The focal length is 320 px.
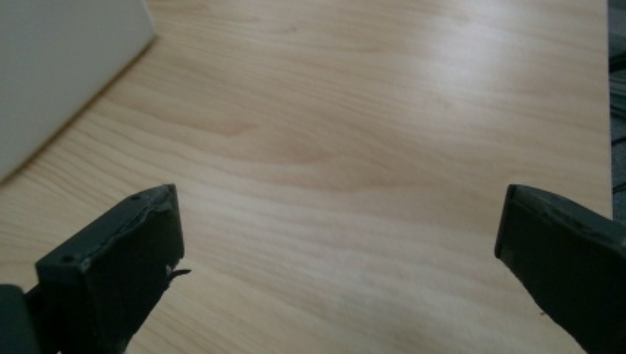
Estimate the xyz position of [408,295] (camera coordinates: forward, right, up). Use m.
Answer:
(0.144, 0.043, -0.054)

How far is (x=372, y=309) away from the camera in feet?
0.47

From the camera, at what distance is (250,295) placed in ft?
0.48

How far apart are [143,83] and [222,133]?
0.247ft

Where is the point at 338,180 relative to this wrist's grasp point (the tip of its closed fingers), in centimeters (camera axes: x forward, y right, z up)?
(6.3, 0.6, 0.4)

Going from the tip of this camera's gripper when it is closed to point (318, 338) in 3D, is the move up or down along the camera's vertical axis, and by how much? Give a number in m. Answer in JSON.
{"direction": "down", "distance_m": 0.063}

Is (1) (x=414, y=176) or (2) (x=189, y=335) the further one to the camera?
(1) (x=414, y=176)

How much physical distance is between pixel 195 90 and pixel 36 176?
0.339 ft

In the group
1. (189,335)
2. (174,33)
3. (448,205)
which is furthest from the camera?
(174,33)

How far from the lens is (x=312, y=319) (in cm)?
14.1

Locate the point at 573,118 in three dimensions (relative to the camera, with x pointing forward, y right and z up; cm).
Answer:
(19.2, 15.8, 3.5)

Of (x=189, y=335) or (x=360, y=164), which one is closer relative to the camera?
(x=189, y=335)

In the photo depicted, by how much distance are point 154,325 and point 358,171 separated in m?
0.12

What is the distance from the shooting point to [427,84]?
210 millimetres

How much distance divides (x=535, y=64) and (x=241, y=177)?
0.21 meters

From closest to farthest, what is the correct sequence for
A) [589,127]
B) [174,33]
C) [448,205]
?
1. [448,205]
2. [589,127]
3. [174,33]

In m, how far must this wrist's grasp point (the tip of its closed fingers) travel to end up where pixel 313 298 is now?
0.06

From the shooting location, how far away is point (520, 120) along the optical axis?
193 millimetres

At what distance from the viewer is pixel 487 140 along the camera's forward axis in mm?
186

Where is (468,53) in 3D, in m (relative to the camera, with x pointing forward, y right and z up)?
(0.224, 0.110, 0.086)

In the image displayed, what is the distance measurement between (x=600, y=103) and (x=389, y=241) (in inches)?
6.51

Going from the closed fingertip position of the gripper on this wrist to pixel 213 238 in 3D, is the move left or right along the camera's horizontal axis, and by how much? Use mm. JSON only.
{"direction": "left", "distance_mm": 59}

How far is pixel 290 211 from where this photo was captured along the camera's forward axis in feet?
0.55

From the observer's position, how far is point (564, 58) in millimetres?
219

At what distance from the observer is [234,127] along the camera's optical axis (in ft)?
0.64

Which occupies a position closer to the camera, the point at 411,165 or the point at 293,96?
the point at 411,165

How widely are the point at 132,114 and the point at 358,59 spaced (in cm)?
15.4
